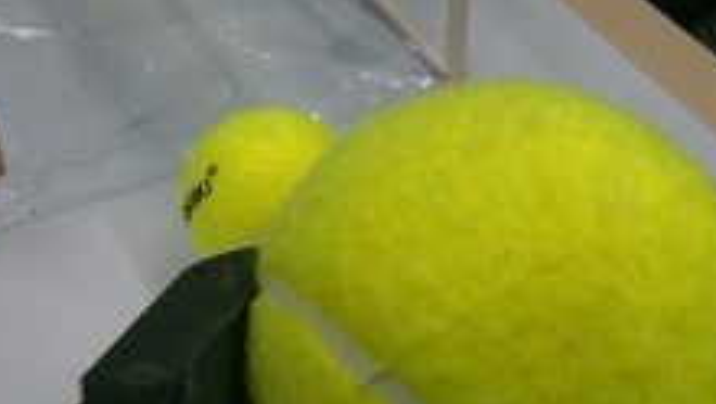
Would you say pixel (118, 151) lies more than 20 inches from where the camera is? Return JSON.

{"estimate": false}

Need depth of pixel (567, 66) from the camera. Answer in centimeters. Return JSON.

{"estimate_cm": 40.3}

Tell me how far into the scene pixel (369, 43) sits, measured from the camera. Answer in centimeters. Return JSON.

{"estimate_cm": 39.5}

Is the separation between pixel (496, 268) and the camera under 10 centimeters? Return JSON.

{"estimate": true}

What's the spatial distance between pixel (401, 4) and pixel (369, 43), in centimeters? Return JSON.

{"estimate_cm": 4.2}

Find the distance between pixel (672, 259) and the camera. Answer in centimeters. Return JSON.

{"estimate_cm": 6.8}

